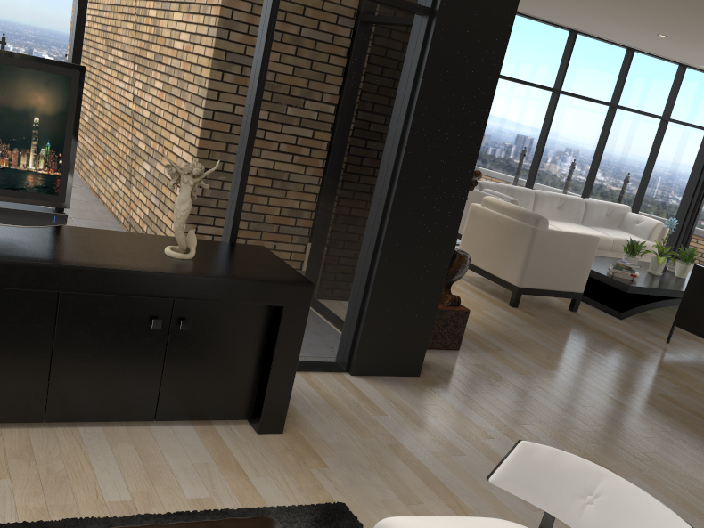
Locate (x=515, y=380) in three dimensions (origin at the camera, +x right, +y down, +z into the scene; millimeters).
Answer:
(1074, 768, 5158)

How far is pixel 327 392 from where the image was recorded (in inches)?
167

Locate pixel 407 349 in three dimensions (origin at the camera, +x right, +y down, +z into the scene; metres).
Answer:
(0.33, 0.51, 4.70)

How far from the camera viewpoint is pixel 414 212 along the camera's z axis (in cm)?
443

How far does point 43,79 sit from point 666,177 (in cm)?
986

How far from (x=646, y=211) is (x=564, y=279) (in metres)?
4.47

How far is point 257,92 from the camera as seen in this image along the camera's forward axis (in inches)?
152

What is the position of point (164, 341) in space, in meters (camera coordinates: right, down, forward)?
(-0.80, 0.33, 3.31)

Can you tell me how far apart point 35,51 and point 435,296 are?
2.50 meters

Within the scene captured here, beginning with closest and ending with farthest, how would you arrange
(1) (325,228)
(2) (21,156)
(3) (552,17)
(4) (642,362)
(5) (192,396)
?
(2) (21,156) < (5) (192,396) < (1) (325,228) < (4) (642,362) < (3) (552,17)

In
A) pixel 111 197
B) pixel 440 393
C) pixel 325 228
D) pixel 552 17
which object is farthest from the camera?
pixel 552 17

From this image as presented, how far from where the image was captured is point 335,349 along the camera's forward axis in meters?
4.58

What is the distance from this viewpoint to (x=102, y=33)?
3510mm

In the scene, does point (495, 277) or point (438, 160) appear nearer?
point (438, 160)

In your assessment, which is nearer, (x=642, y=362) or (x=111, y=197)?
(x=111, y=197)

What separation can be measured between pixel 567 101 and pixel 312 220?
6.60m

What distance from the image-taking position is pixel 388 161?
4.37 m

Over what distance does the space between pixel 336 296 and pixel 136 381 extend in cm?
147

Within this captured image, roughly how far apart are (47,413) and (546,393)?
3143 mm

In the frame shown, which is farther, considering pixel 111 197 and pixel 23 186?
pixel 111 197

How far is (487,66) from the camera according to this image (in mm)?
4369

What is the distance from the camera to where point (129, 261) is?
3.17 m

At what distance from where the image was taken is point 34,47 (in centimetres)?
340
